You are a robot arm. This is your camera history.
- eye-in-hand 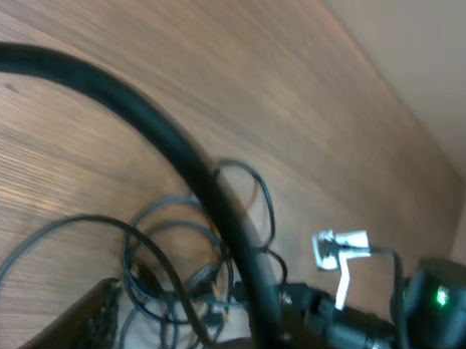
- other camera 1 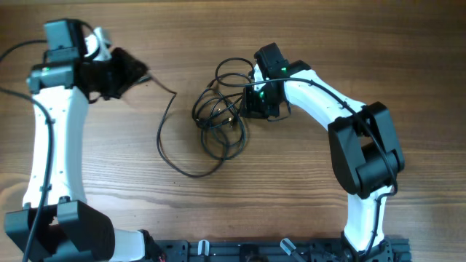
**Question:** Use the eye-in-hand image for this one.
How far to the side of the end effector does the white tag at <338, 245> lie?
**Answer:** Right by 15.2 cm

